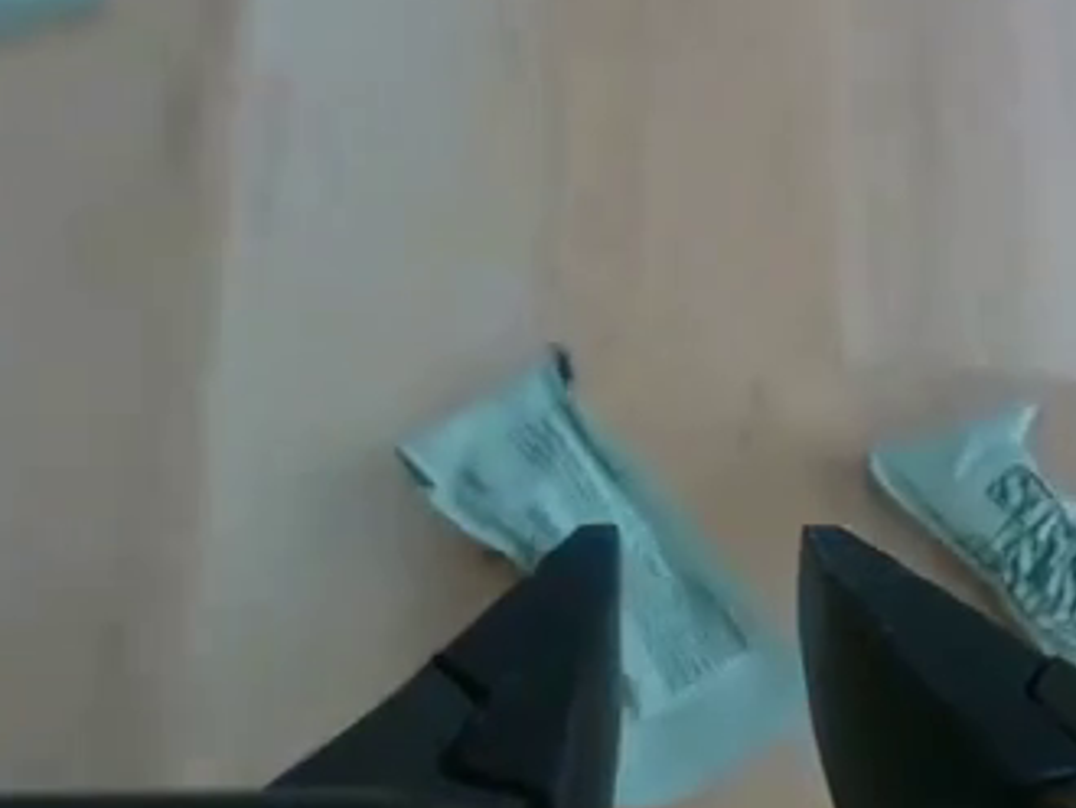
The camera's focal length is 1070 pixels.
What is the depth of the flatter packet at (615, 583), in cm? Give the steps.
Real size: about 5.8 cm
Edge pixels: (496, 393), (733, 772)
Apparent size = sqrt((733 - 496)^2 + (772 - 393)^2) = 447 px
Depth = focal length * real size / apparent size = 1070 * 5.8 / 447 = 13.9 cm
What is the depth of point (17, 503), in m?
0.13
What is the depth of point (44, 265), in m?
0.14
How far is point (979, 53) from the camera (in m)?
0.18
